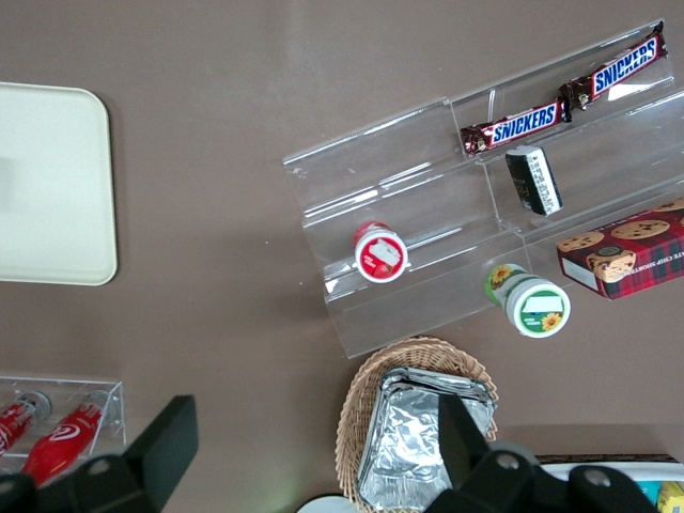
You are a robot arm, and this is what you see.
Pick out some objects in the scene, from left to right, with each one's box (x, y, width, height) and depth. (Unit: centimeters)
- clear plastic tray: [284, 24, 400, 333], 57.6 cm
- wicker basket: [336, 337, 162, 176], 61.0 cm
- white red-lidded jar: [353, 221, 55, 62], 40.7 cm
- silver foil package: [358, 368, 138, 143], 56.3 cm
- brown chocolate bar: [461, 97, 110, 60], 49.8 cm
- white green-lidded jar: [485, 264, 86, 74], 36.7 cm

